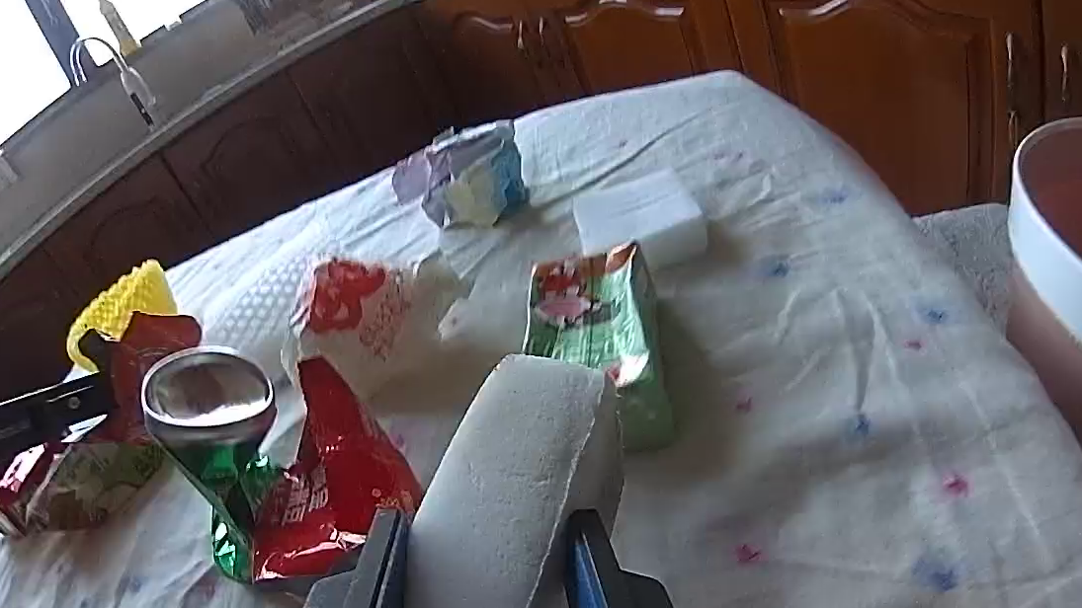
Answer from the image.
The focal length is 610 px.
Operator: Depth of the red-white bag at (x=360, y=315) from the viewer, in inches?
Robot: Approximately 10.2 in
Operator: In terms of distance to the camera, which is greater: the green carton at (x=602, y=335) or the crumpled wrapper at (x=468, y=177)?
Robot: The crumpled wrapper
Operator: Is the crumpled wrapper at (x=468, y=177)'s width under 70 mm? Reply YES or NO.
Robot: YES
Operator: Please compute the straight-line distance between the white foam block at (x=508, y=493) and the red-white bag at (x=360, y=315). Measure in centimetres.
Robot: Approximately 15.9 cm
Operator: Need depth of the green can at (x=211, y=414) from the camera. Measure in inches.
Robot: Approximately 7.2 in
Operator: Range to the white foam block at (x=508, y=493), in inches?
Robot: Approximately 4.7 in
